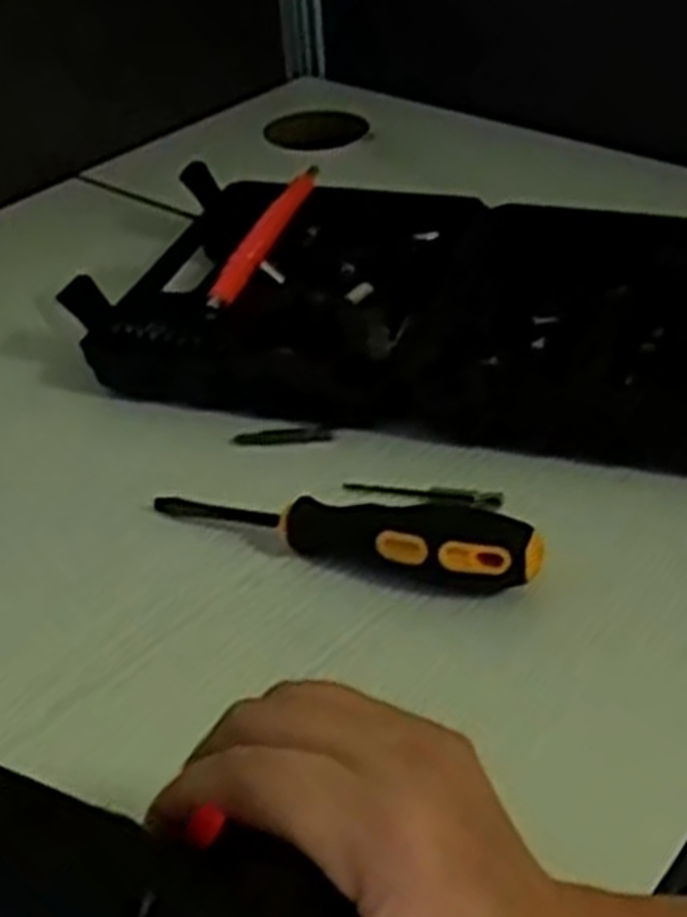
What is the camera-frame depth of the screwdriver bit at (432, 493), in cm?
50.4
